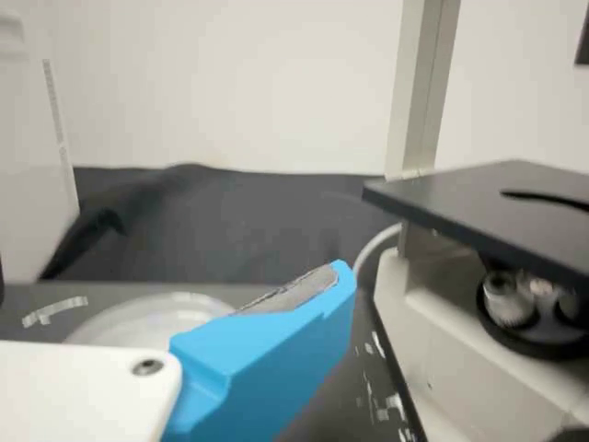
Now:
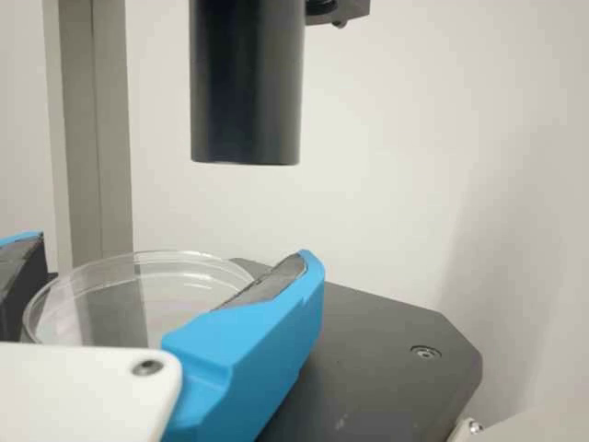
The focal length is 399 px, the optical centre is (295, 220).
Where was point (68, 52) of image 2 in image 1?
[425, 33]
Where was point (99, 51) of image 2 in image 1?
[442, 31]
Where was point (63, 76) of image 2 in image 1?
[418, 51]
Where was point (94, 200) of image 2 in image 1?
[412, 145]
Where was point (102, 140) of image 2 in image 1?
[427, 100]
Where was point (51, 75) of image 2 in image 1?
[405, 51]
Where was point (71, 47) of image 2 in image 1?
[427, 29]
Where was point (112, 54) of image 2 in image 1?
[449, 34]
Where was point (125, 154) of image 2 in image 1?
[437, 112]
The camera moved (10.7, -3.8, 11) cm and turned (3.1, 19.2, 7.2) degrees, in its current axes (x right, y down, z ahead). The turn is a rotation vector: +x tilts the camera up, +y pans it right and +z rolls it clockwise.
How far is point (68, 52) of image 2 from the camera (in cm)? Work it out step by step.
In image 1: (425, 33)
Lens distortion: small
Corrected for the turn = (425, 33) rotated by (-3.1, -19.2, -7.2) degrees = (265, 60)
Shift in x = 265 - 68 = 197 px
Pixels from centre = 265 - 295 = -30 px
Depth = (focal length * move right - pixels from centre * move ahead) / shift = (399 * 10.7 - (-30) * 11) / 197 = (4269.3 - (-330)) / 197 = 4599.3 / 197 = 23.3 cm
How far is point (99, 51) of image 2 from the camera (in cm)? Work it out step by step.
In image 1: (442, 31)
Lens distortion: small
Corrected for the turn = (442, 31) rotated by (-3.1, -19.2, -7.2) degrees = (280, 58)
Shift in x = 280 - 99 = 181 px
Pixels from centre = 280 - 295 = -15 px
Depth = (focal length * move right - pixels from centre * move ahead) / shift = (399 * 10.7 - (-15) * 11) / 181 = (4269.3 - (-165)) / 181 = 4434.3 / 181 = 24.5 cm
